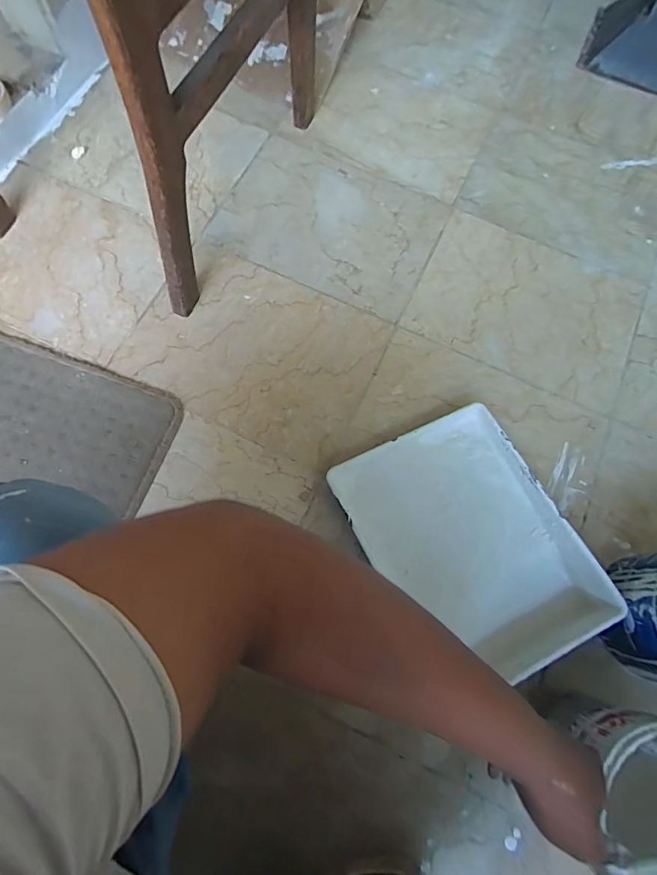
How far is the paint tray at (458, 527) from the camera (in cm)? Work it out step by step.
Edges: (394, 439), (553, 662)
Real size ≈ 40.4 cm
Apparent size = √((553 - 394)² + (662 - 439)²) = 274 px
Focal length ≈ 450 px
Distance = focal length · real size / apparent size = 450 · 40.4 / 274 = 66.4 cm
